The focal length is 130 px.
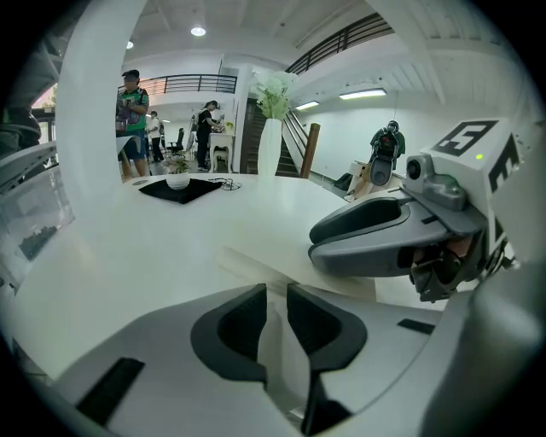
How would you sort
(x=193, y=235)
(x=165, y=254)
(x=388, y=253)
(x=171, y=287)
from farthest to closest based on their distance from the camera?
(x=193, y=235), (x=165, y=254), (x=171, y=287), (x=388, y=253)

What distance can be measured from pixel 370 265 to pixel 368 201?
6.8cm

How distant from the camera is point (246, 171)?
2.332 metres

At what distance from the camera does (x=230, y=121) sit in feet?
6.574

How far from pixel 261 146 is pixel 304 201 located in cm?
22.7

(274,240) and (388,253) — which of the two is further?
(274,240)

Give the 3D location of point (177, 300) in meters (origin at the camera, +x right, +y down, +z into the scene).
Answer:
(-0.087, 0.072, 0.088)

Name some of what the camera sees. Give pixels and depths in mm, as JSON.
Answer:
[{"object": "case", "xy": [271, 275], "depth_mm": 130}]

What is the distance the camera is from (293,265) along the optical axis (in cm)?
14.6

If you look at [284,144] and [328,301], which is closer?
[328,301]

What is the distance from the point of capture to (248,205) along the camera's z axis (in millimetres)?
269

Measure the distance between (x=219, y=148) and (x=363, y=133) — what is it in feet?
10.550

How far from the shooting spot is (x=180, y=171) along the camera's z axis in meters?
0.264

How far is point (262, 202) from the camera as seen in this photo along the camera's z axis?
0.960ft

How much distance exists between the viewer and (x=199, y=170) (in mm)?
2543

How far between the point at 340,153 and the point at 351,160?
425 millimetres

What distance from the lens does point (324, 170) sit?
11.942ft

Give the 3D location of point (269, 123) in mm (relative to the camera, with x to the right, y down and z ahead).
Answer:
(-18, -300, 344)
